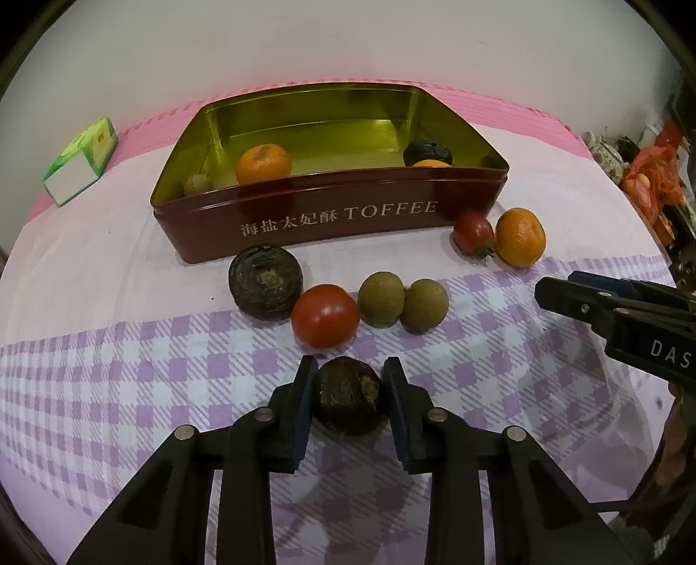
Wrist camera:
Which side of the dark fruit near (264, 273) is the small brown kiwi near (380, 295) on in the image, left or right? Right.
Where the dark fruit near (264, 273) currently is, that's where the red fruit near (325, 320) should go; what's the move in the camera's left/right, up/down and forward/back directions? Measure in millimeters. 30 millimetres left / 21 millimetres up / 9 millimetres forward.
Does the red fruit near (325, 320) measure more than 60 millimetres in width? (yes/no) No.
